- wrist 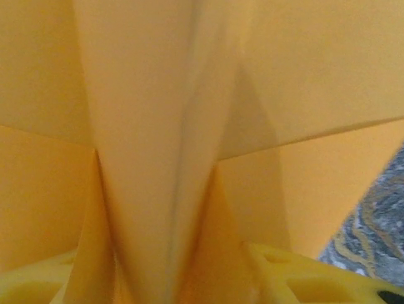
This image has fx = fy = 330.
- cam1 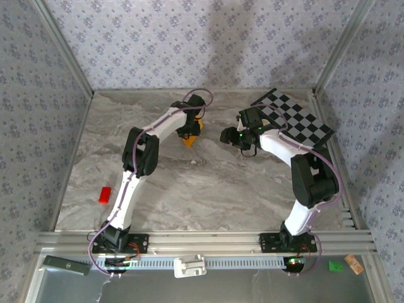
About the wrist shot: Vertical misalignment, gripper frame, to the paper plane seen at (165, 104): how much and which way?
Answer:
1.8 in up
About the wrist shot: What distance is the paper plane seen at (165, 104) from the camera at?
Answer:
3.1 in
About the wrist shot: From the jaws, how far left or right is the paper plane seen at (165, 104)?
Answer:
0.1 in left
